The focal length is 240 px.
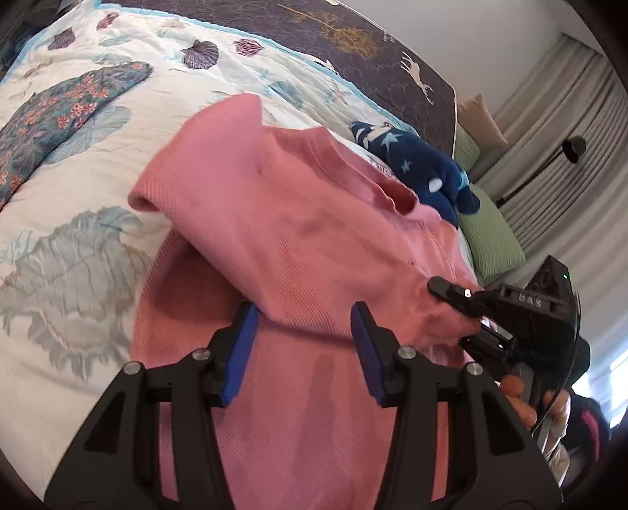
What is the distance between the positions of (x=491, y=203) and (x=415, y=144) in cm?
97.5

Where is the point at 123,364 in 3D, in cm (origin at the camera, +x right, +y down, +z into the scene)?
(-8.0, 5.0, 7.6)

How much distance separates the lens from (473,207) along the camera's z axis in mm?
396

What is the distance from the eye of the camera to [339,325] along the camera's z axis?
0.480ft

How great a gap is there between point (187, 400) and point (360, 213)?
22.0 centimetres

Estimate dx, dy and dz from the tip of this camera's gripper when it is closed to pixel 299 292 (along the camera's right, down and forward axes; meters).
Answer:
(-0.002, -0.010, 0.013)

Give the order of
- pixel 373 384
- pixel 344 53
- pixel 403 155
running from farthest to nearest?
1. pixel 344 53
2. pixel 403 155
3. pixel 373 384

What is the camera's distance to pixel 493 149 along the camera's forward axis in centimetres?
103.5

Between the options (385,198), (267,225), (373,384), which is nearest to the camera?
(373,384)

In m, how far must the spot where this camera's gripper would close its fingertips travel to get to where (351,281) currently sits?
0.056

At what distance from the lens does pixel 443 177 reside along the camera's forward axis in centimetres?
36.8

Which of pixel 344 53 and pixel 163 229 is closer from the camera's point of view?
pixel 163 229

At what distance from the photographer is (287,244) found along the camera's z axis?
0.162 metres

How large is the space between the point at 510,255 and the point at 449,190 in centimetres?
78.5

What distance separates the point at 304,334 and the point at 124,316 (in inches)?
4.00

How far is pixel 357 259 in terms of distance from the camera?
19.5cm

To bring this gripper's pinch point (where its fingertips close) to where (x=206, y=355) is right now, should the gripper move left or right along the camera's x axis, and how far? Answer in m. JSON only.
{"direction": "left", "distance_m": 0.035}

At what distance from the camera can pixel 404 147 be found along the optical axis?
41.4 centimetres

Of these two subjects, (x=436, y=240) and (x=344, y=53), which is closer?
(x=436, y=240)

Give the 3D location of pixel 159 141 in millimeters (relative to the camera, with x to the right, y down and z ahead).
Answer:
(-122, -92, 163)

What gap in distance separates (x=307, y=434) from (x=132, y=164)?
21.1 centimetres

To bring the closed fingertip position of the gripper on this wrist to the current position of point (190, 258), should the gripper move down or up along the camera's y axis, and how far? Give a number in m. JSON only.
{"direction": "up", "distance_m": 0.031}

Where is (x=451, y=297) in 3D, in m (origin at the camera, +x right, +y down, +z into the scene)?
(0.123, 0.039, 0.173)

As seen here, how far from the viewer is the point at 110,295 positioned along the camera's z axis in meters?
0.089

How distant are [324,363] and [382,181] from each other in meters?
0.226

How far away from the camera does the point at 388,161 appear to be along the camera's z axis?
0.445 meters

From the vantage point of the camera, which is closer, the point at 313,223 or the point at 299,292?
the point at 299,292
